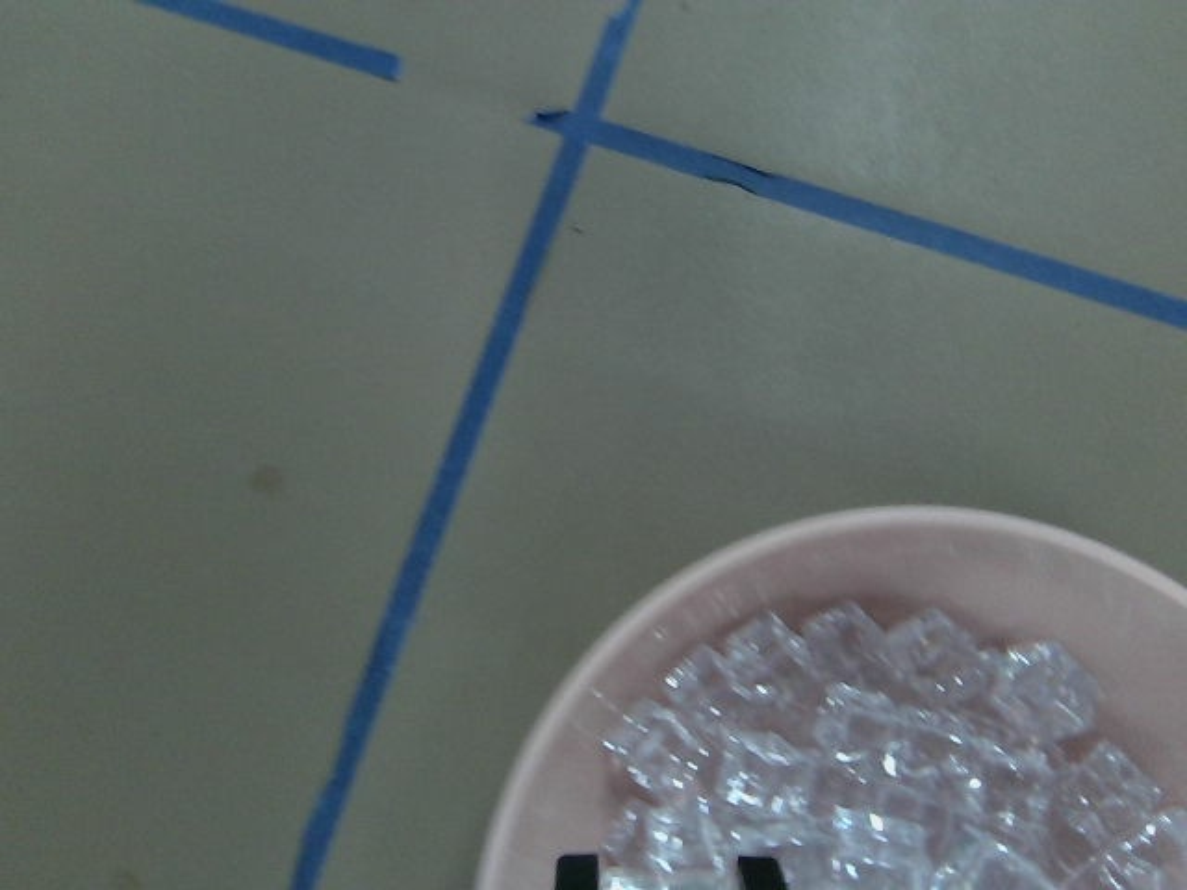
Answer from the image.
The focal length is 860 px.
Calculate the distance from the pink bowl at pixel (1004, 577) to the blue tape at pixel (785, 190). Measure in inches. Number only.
6.2
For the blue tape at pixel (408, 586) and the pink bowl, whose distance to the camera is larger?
blue tape
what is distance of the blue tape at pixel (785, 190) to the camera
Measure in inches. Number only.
12.1
